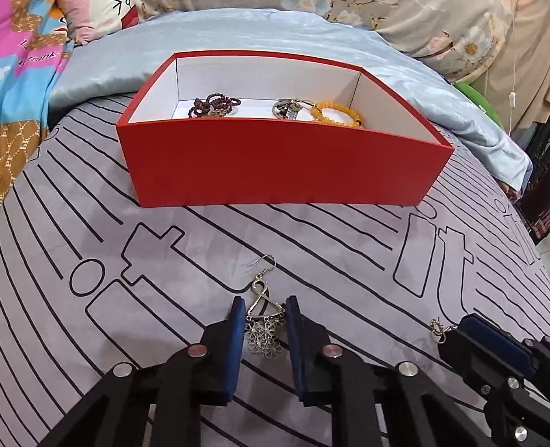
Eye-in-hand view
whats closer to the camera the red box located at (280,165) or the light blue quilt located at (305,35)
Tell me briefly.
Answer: The red box is closest.
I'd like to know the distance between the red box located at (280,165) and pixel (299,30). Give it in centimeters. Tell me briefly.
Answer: Around 74.2 centimeters.
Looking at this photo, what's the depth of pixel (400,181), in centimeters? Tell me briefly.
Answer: Pixel (400,181) sits about 16.9 centimeters away.
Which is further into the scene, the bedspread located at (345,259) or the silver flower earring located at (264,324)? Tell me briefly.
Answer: The farther one is the bedspread.
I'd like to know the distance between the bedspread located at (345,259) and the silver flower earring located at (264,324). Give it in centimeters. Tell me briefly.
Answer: Approximately 6.6 centimeters.
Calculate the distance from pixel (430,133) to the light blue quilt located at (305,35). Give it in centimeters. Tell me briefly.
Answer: About 57.0 centimeters, straight-line.
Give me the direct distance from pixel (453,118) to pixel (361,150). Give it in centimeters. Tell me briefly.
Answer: Roughly 39.8 centimeters.
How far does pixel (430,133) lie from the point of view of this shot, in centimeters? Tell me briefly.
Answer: The depth is 17.3 centimeters.
